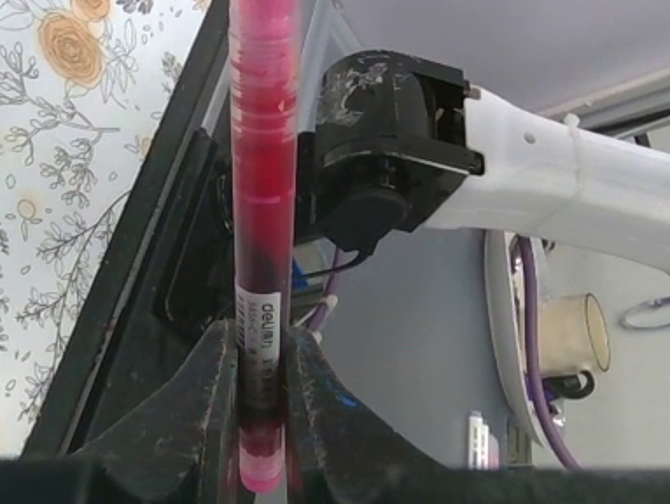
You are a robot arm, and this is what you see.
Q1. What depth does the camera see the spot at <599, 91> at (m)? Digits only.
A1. 0.663

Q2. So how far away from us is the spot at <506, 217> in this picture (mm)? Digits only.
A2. 366

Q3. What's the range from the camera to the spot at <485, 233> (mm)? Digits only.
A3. 819

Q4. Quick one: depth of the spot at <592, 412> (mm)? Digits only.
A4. 2300

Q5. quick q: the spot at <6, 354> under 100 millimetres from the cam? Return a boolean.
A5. False

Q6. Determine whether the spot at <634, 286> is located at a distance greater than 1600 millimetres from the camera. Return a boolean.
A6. True

